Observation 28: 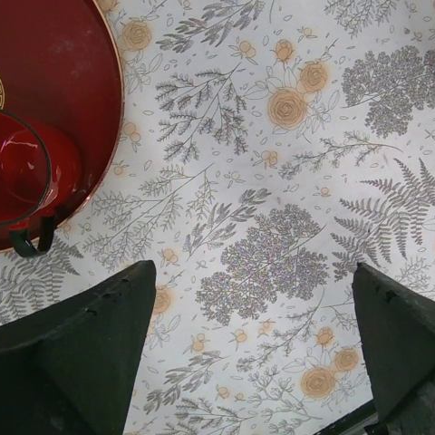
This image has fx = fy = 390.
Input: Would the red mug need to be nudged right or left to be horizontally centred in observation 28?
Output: right
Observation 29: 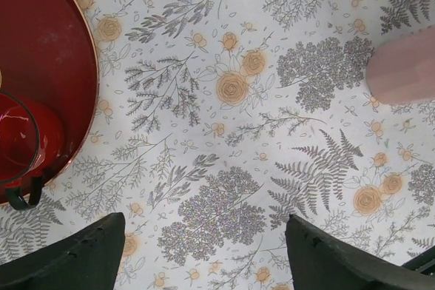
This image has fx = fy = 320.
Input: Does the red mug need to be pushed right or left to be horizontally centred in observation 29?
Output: right
